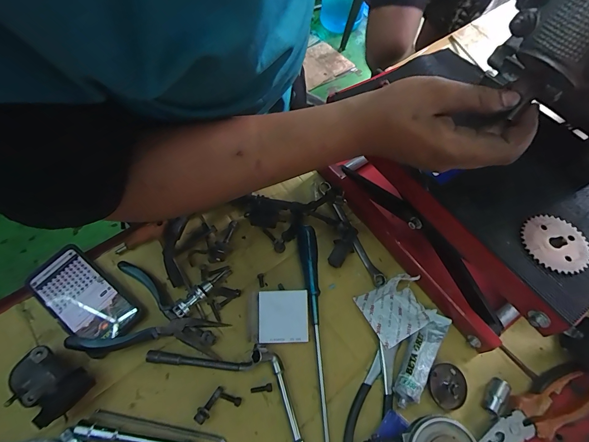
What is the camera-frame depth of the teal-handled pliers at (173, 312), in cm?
41.6
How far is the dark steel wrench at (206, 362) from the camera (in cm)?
40.4
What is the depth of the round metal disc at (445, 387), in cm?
38.9
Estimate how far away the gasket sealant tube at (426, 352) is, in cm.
40.0
